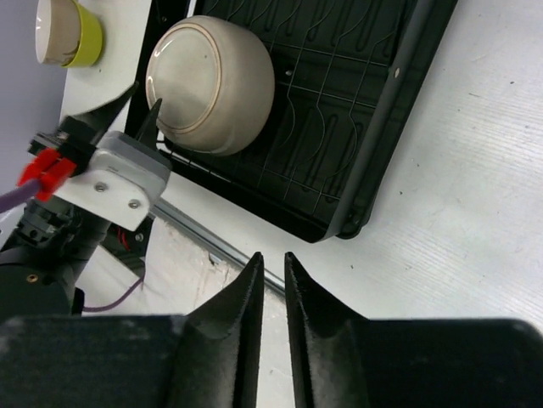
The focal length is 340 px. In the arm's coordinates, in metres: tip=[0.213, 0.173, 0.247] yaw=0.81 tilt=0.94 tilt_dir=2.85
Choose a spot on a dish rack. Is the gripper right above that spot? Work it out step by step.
Dish rack: pixel (351, 59)
Spot straight below the gripper: (397, 212)
Gap right in the image ≈ -0.039 m
Gap up in the image ≈ 0.152 m
Image right, in the arm's axes = (cos(yaw), sin(yaw)) = (cos(0.81), sin(0.81)) = (0.689, 0.724)
Image up, in the arm's axes = (-sin(yaw), cos(yaw)) = (-0.724, 0.689)
Move = gap right × image right + gap up × image up = -0.039 × (0.689, 0.724) + 0.152 × (-0.724, 0.689) = (-0.137, 0.076) m
Goal = tip + move = (0.213, 0.173) + (-0.137, 0.076) = (0.076, 0.249) m
Length of the move = √((-0.137)² + 0.076²) = 0.157 m
Lined up (within 0.02 m)? 0.157 ≥ 0.02, so no
